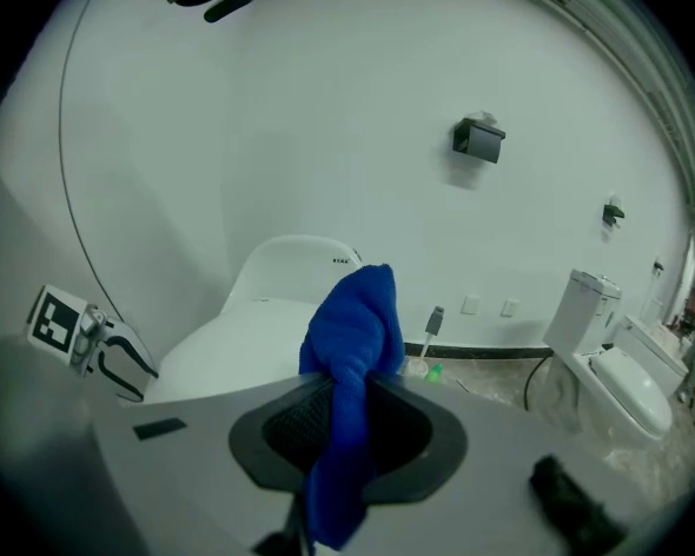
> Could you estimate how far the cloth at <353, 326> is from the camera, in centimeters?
10.7 cm.
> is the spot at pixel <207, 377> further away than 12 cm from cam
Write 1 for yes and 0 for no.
1
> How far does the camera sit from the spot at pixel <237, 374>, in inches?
10.9 in.
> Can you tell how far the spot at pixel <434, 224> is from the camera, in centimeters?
68.2 cm.
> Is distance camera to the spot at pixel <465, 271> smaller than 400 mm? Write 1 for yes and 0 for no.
0
